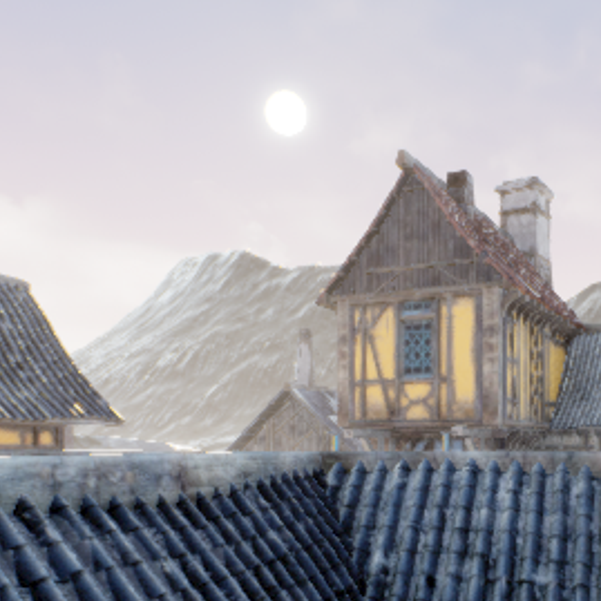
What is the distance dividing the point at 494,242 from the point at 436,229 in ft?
8.65

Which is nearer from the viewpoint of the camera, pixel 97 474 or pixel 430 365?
pixel 97 474

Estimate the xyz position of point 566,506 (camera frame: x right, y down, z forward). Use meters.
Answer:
(1.98, 1.53, 4.95)

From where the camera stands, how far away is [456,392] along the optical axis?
15449mm

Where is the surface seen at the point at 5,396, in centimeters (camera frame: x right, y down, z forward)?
(-499, 185, 1395)

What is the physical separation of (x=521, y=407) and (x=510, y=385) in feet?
3.08

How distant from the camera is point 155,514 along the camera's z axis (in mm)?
3923

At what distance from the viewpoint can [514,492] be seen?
16.9ft

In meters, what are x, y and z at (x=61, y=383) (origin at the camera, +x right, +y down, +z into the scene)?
(-4.57, 1.81, 15.61)

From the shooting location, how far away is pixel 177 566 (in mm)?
3763

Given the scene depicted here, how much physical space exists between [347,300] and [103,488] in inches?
549

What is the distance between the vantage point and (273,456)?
539 cm

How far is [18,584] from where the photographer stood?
9.65ft

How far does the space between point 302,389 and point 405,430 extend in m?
12.2

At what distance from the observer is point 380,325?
16.9m

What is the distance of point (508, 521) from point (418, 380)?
11.1m

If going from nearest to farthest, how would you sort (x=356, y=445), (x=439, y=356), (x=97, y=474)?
1. (x=97, y=474)
2. (x=439, y=356)
3. (x=356, y=445)

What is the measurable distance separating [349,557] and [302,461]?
956mm

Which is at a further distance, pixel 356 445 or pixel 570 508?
pixel 356 445

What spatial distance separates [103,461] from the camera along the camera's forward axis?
12.5 ft

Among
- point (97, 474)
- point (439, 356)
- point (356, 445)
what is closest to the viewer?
point (97, 474)

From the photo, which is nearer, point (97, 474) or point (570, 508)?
point (97, 474)

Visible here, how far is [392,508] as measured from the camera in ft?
17.8
